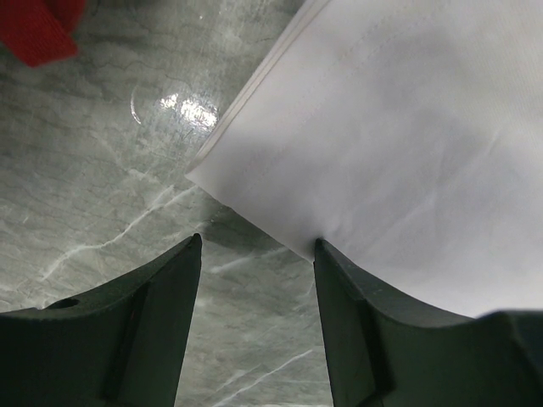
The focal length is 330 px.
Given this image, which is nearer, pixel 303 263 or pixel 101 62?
pixel 101 62

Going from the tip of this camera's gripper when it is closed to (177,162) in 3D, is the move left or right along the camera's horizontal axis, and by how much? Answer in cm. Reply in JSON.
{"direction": "left", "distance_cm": 3.3}

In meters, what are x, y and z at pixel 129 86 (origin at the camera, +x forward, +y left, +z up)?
(0.125, 0.054, 0.045)

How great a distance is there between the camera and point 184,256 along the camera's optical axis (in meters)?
0.123

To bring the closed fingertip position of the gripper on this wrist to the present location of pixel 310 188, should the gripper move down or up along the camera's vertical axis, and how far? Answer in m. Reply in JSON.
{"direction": "up", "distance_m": 0.025}

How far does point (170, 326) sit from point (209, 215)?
5.7 cm

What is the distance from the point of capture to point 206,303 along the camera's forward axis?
18.3 centimetres

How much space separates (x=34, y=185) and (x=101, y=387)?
12.4cm

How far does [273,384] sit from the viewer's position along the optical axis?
21.8 cm

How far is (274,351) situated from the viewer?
0.199 m

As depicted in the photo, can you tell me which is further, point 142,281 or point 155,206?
point 155,206

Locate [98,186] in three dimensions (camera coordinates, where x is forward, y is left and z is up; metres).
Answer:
(0.150, 0.078, 0.009)

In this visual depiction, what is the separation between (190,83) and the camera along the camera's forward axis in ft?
0.401

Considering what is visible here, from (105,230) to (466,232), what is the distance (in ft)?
0.549

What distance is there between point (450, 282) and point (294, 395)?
131 millimetres

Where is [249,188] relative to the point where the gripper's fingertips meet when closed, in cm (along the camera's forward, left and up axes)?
(-0.7, 0.3, 2.5)

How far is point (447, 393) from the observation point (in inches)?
1.76

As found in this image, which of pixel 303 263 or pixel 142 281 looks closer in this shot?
pixel 142 281

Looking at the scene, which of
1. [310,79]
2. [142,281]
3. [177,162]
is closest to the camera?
[142,281]

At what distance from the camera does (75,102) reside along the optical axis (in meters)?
0.131

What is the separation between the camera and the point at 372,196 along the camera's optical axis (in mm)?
138

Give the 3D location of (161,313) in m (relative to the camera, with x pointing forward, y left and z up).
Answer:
(0.099, 0.033, -0.032)

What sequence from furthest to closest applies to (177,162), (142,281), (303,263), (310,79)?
(303,263), (177,162), (310,79), (142,281)

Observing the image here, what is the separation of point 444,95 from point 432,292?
0.096m

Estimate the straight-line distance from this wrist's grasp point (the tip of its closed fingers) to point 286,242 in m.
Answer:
0.015

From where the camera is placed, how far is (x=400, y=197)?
0.137 m

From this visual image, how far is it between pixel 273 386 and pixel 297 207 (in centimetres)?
14.0
